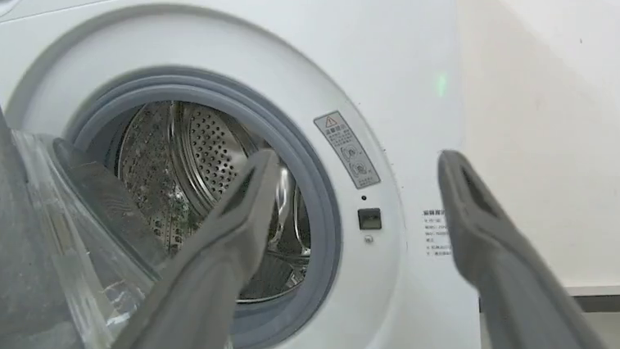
Input: Is the perforated steel drum at pixel 198,160 out past 40 cm from the camera?
Output: yep
Input: Seen from the camera, which is farther off, point 592,131 or point 350,212?
Output: point 592,131
Input: Which of point 493,170 and the grey rubber seal at pixel 319,210 is the camera farther from?
Output: point 493,170
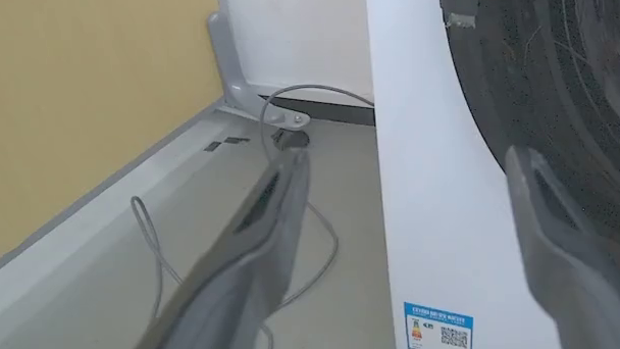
Input: Is the door at pixel 544,84 out past 56 cm from the camera?
Output: nope
Input: Seen from the camera, which is farther off, point 474,242 or point 5,332?
Output: point 5,332
Input: Which of point 105,66 and point 208,69 is the camera farther from?
Output: point 208,69
